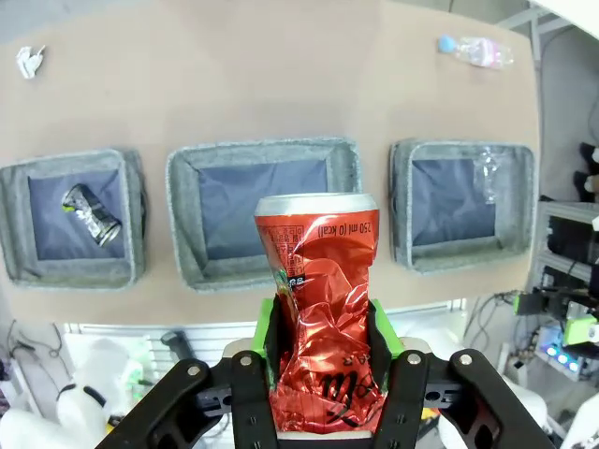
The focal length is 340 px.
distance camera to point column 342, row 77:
54.2 cm
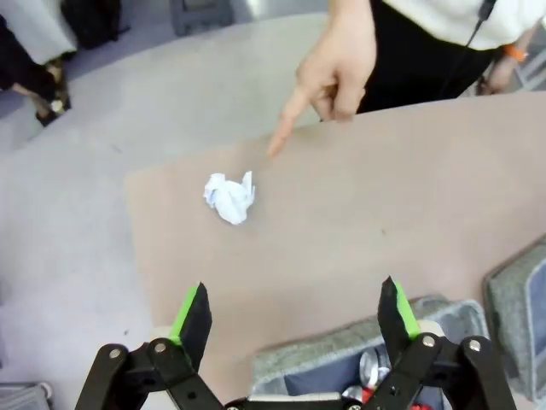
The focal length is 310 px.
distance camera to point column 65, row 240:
122.3 cm
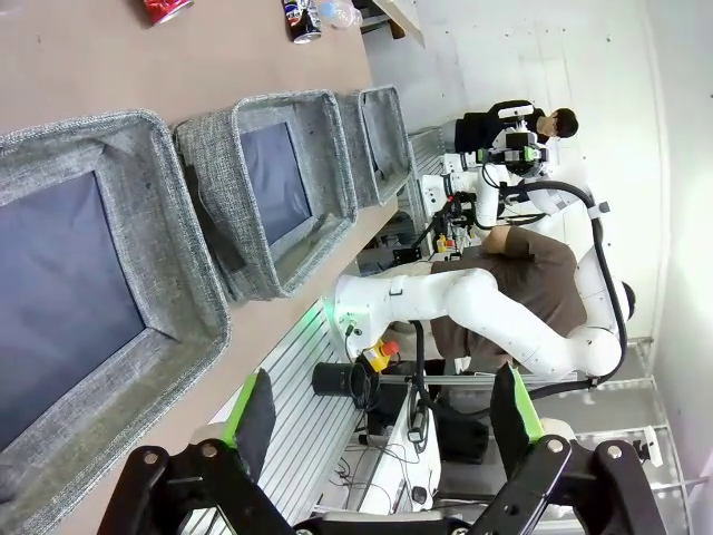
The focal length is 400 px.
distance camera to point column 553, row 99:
281.7 cm
